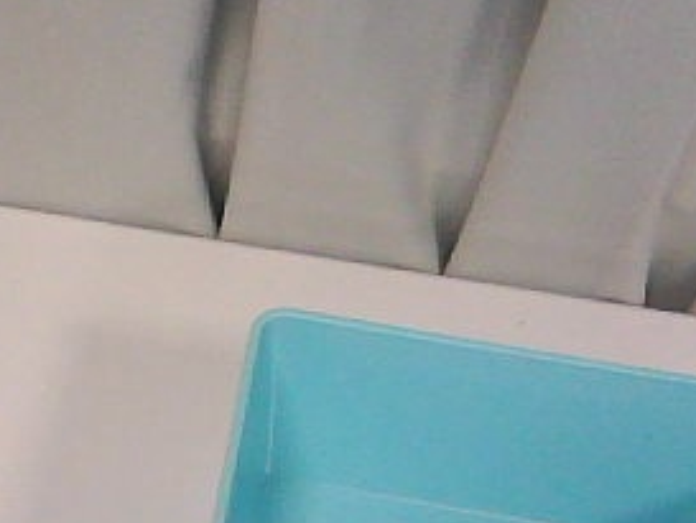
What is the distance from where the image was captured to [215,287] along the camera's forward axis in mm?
626

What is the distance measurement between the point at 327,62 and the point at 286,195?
0.094 meters

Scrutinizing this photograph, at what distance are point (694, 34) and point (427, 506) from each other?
8.63 inches

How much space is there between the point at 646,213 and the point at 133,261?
9.79 inches

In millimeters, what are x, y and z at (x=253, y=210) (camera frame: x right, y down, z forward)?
(-47, -26, 627)

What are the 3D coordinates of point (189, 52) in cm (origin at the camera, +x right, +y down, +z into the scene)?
(-6.9, -9.1, 54.9)

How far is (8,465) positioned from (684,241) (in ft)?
1.109

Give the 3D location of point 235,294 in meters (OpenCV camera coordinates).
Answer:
(-0.056, 0.016, 0.624)

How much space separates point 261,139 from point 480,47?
10.7 centimetres

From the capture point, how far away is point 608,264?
24.44 inches

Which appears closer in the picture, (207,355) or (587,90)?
(587,90)

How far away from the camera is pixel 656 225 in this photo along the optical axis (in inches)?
24.10

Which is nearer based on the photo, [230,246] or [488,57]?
[488,57]

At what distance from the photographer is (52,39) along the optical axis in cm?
54.3

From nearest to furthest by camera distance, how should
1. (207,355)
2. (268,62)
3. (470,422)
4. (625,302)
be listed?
(470,422), (268,62), (207,355), (625,302)

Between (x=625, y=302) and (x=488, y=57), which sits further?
(x=625, y=302)

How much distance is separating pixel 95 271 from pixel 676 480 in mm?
294

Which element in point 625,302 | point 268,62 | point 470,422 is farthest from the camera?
point 625,302

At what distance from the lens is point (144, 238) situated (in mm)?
644

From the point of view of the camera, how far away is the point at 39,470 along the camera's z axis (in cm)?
53.7

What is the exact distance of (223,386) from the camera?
0.584 meters

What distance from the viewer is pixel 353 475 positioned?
539 millimetres

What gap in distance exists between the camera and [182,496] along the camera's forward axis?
538mm
